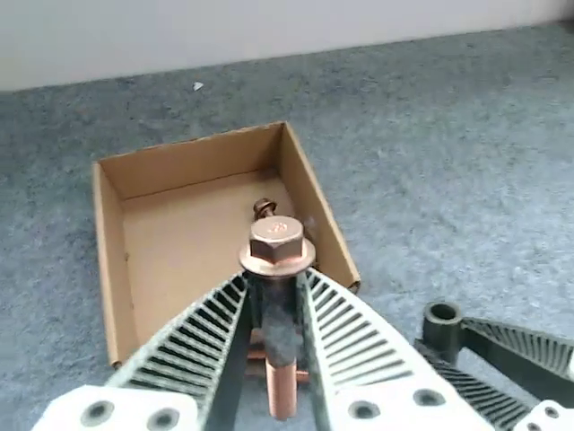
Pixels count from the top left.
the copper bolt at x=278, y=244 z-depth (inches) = 4.4
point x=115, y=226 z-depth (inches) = 11.7
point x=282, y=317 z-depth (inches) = 4.9
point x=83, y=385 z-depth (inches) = 10.3
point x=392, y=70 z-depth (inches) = 17.9
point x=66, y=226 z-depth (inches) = 12.9
